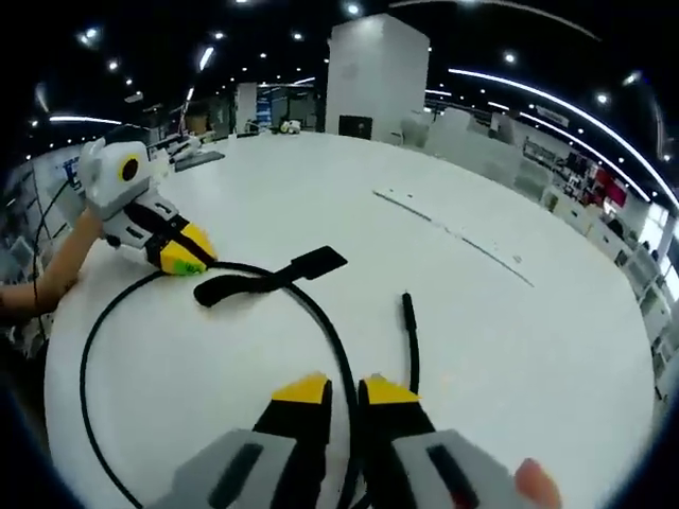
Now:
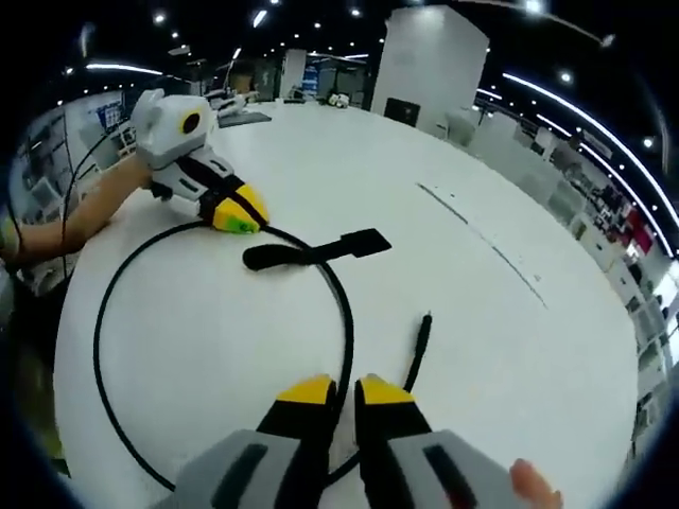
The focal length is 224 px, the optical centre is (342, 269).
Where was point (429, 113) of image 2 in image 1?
[381, 124]
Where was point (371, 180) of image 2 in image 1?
[324, 198]
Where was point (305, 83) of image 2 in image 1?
[258, 115]
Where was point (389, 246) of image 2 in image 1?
[345, 261]
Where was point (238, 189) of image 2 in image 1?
[183, 229]
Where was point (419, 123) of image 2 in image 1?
[374, 135]
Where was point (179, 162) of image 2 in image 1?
[126, 210]
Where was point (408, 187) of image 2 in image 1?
[364, 197]
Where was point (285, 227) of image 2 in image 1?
[237, 261]
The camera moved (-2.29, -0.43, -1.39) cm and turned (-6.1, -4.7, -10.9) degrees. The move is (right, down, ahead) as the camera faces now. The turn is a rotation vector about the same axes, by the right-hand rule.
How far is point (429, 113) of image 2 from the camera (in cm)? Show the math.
Match in image 1: (381, 124)
Lens distortion: too large to triangulate
Depth ~ 203.6 cm
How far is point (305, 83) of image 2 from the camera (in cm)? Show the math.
Match in image 1: (258, 115)
Lens distortion: too large to triangulate
Depth ~ 438.4 cm
